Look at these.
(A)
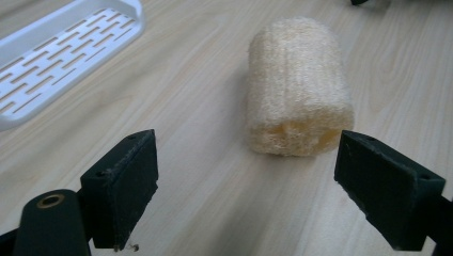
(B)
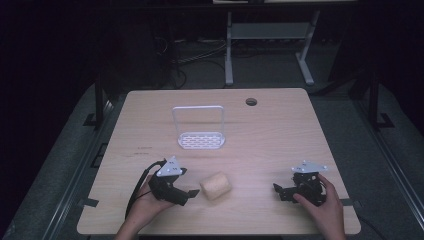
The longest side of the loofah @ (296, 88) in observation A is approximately 8.7 centimeters.
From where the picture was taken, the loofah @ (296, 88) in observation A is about 11.7 centimeters away.
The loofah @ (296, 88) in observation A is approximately 5.4 centimeters in width.
